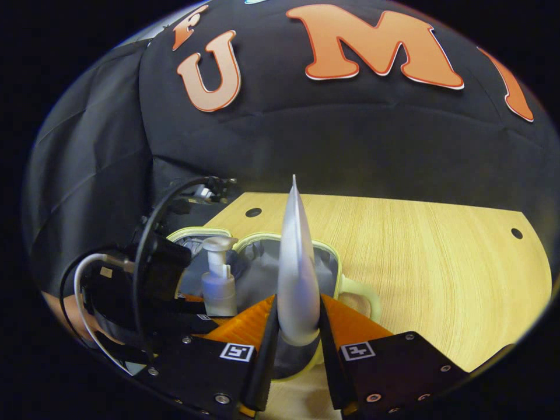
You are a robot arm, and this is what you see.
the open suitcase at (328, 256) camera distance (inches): 11.5
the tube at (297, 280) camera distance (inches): 4.1
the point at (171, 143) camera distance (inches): 25.0
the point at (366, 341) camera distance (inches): 2.4
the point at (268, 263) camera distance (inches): 14.0
